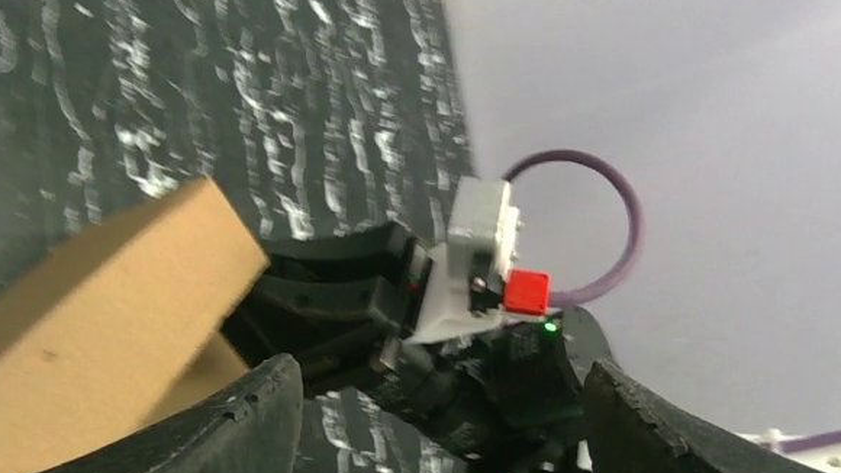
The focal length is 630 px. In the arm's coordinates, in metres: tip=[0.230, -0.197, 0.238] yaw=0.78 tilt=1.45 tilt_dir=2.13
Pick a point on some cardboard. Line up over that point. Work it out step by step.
Cardboard: at (92, 353)
Going straight down, the gripper lands at: (94, 428)
Offset right in the picture ≈ -0.006 m
Offset up in the picture ≈ 0.025 m
Picture right, in the arm's axes = (cos(yaw), sin(yaw)) = (cos(0.78), sin(0.78)) = (0.711, 0.703)
Picture up, in the arm's axes = (-sin(yaw), cos(yaw)) = (-0.703, 0.711)
Move = offset right × picture right + offset up × picture up = -0.006 × (0.711, 0.703) + 0.025 × (-0.703, 0.711) = (-0.022, 0.014) m
Goal = tip + move = (0.230, -0.197) + (-0.022, 0.014) = (0.208, -0.183) m
Distance to move = √((-0.022)² + 0.014²) = 0.026 m
Already lined up (within 0.02 m)? 0.026 ≥ 0.02, so no
